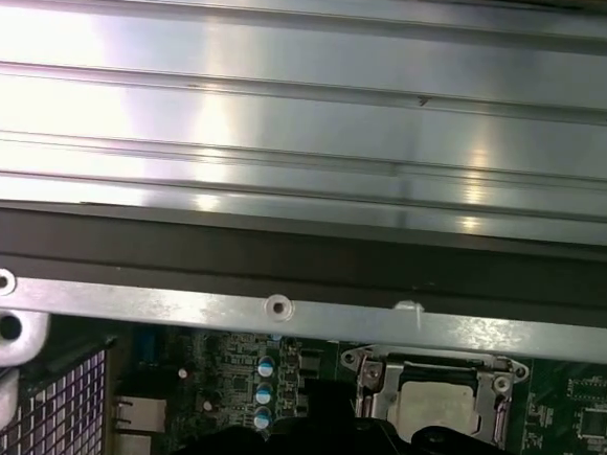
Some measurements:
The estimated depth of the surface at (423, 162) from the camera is 25 centimeters.
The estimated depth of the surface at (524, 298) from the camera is 7 centimeters.
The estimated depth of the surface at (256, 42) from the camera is 25 centimeters.
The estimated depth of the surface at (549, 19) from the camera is 24 centimeters.
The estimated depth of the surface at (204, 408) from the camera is 23 centimeters.
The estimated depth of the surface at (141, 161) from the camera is 25 centimeters.
